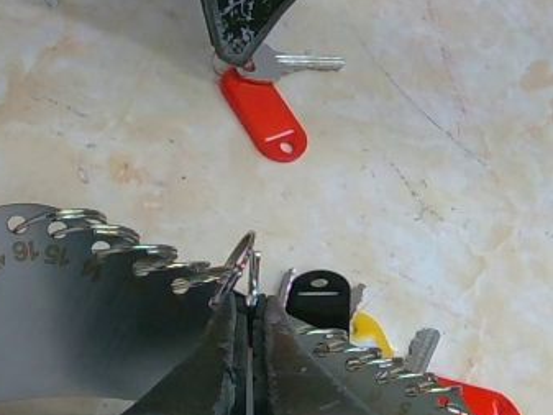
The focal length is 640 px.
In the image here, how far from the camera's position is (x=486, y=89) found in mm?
309

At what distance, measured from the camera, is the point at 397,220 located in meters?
0.258

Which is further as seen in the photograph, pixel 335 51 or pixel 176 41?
pixel 335 51

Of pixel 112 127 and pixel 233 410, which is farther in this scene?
pixel 112 127

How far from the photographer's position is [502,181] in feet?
0.930

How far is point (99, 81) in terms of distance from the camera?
0.820ft

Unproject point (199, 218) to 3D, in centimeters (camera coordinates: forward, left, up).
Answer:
(23.3, 2.8, -0.4)

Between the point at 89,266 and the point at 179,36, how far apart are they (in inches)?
6.14

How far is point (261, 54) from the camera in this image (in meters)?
0.274

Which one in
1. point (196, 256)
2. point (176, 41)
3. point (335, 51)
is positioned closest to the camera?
point (196, 256)

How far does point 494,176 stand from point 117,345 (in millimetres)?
197

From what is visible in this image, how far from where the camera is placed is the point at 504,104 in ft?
1.011

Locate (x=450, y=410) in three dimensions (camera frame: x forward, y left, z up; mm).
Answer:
(172, -47, -55)

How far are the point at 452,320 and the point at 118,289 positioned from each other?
144 millimetres

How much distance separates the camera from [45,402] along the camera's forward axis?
0.144 m

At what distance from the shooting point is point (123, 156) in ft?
0.777

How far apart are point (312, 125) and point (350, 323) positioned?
0.089 m

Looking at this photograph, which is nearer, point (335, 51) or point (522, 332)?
point (522, 332)

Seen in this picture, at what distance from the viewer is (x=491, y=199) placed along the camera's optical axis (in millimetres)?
277

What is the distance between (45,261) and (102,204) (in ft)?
0.284

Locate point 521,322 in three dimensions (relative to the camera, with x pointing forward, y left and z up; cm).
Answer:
(25.1, -9.5, -4.5)

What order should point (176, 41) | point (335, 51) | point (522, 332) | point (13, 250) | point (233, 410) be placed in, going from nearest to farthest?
point (233, 410), point (13, 250), point (522, 332), point (176, 41), point (335, 51)

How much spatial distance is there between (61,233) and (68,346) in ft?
0.085
